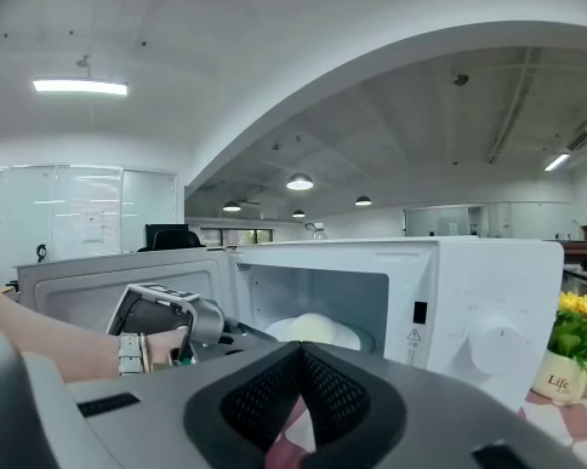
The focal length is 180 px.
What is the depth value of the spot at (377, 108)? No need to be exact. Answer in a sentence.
In camera coordinates, the spot at (377, 108) has a depth of 2.4 metres.
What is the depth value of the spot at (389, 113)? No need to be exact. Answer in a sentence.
In camera coordinates, the spot at (389, 113) has a depth of 2.5 metres.
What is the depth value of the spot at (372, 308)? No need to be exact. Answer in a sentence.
In camera coordinates, the spot at (372, 308) has a depth of 0.4 metres.
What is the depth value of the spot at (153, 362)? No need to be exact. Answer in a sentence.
In camera coordinates, the spot at (153, 362) has a depth of 0.1 metres.
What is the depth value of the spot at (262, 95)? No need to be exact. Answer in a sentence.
In camera coordinates, the spot at (262, 95) has a depth of 1.5 metres.
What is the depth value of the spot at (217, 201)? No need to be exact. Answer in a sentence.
In camera coordinates, the spot at (217, 201) has a depth of 4.9 metres.
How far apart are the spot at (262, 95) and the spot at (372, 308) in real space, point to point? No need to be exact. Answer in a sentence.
The Euclidean distance from the spot at (262, 95) to the spot at (372, 308) measures 1.9 metres.
